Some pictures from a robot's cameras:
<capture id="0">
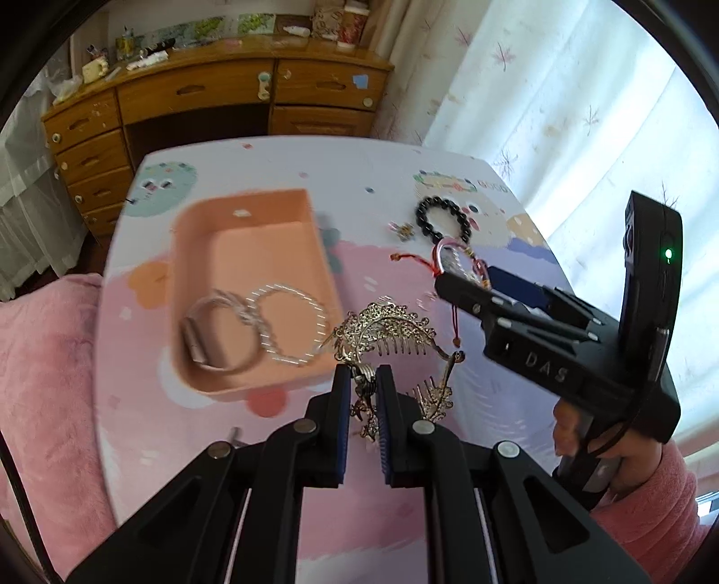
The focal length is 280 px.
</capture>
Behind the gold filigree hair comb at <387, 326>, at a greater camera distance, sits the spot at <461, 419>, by 9.1 cm.
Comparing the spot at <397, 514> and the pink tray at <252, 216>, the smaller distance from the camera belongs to the spot at <397, 514>.
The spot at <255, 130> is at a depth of 70.0 cm.
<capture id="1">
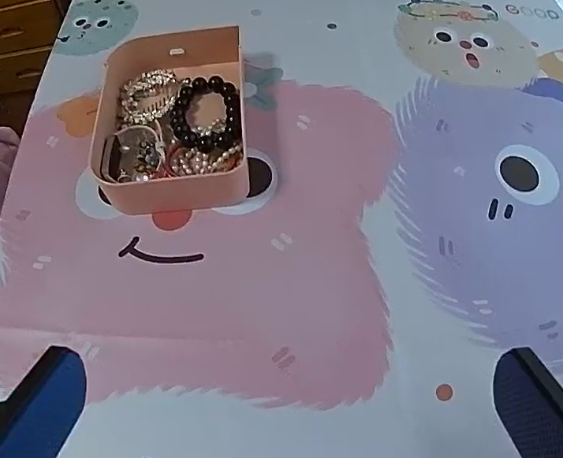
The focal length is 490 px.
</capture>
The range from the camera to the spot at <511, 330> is 33.8 cm.
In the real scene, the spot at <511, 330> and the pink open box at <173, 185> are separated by 28.3 cm, point to point.
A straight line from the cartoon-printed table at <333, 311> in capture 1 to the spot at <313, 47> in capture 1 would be 28.9 cm long.
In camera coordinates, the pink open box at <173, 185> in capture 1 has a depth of 36.5 cm.
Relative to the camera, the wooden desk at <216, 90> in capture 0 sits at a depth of 52.5 cm.
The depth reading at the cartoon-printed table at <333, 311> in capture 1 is 35.1 cm.
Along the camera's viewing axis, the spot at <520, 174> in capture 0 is 44.2 cm out.
